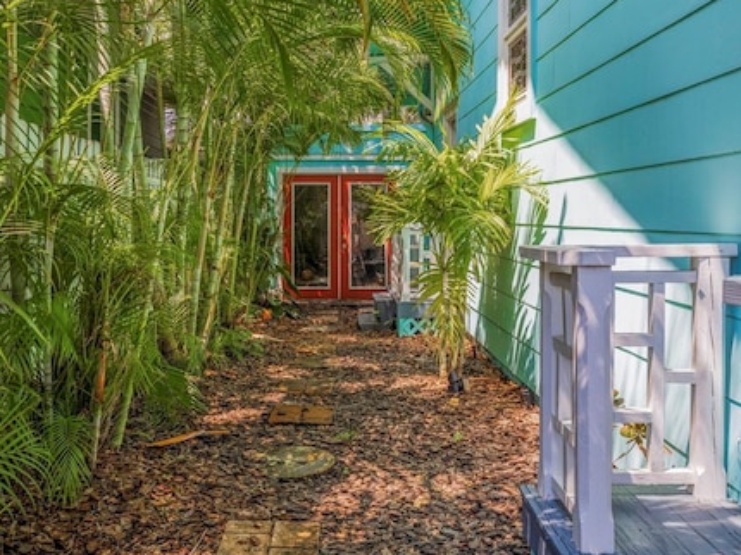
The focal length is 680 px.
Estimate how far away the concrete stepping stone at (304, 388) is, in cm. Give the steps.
Endpoints: (281, 387), (333, 389)
Real size ≈ 35.6 cm
Apparent size = √((333 - 281)² + (389 - 387)²) = 52 px
Depth = focal length · real size / apparent size = 680 · 35.6 / 52 = 465.5 cm
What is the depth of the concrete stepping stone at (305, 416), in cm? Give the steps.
Endpoints: (269, 414), (334, 415)
Real size ≈ 38.1 cm
Apparent size = √((334 - 269)² + (415 - 414)²) = 65 px
Depth = focal length · real size / apparent size = 680 · 38.1 / 65 = 398.6 cm
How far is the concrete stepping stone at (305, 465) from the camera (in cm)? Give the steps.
Endpoints: (266, 466), (335, 458)
Real size ≈ 32.9 cm
Apparent size = √((335 - 266)² + (466 - 458)²) = 69 px
Depth = focal length · real size / apparent size = 680 · 32.9 / 69 = 324.2 cm
